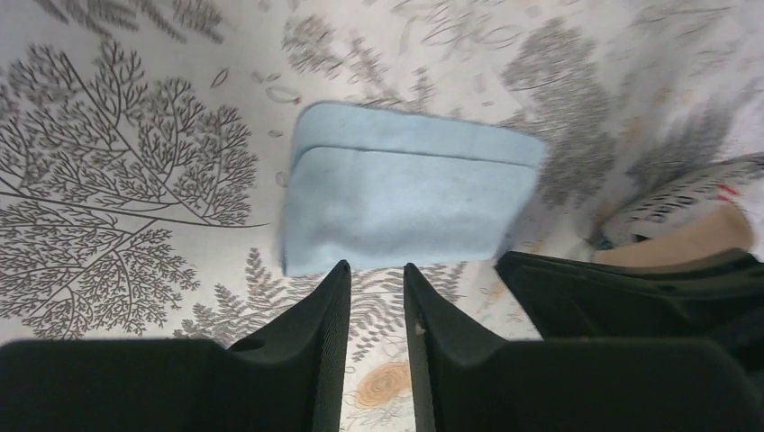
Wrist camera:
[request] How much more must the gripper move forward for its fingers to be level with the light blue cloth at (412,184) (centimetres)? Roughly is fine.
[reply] 5 cm
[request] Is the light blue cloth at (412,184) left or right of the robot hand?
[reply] right
